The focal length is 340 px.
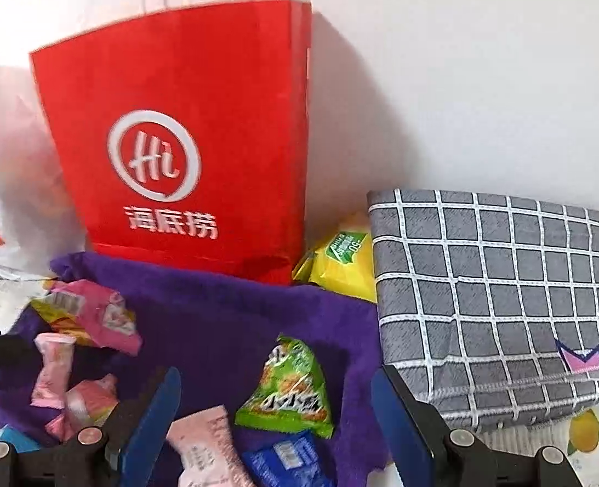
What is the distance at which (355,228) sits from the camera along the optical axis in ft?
1.132

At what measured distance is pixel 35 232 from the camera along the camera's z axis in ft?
0.957

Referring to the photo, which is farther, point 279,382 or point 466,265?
point 466,265

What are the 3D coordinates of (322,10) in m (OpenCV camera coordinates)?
(0.025, -0.214, 0.255)

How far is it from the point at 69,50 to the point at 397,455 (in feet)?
1.045

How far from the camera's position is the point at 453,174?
0.338 m

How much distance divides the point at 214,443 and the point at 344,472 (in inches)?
3.68

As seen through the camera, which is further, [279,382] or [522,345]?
[522,345]

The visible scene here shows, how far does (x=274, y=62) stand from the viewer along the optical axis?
0.643 ft

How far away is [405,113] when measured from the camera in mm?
310

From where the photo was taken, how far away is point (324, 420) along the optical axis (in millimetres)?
225

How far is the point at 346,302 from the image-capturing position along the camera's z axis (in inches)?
11.57

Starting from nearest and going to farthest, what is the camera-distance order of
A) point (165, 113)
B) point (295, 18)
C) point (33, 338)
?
point (295, 18)
point (165, 113)
point (33, 338)

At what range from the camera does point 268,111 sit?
21.7 cm

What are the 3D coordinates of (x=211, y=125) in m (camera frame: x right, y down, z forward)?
(-0.061, -0.085, 0.225)

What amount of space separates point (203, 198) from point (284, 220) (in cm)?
6.8

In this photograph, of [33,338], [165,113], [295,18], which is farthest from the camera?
[33,338]

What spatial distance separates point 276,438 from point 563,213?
384 mm

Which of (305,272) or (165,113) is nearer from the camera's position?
(165,113)

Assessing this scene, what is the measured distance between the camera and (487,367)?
0.788 feet

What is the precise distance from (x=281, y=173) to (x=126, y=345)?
7.46 inches

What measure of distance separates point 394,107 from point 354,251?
14.9 centimetres

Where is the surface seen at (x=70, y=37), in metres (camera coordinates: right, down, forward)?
(-0.171, -0.169, 0.182)
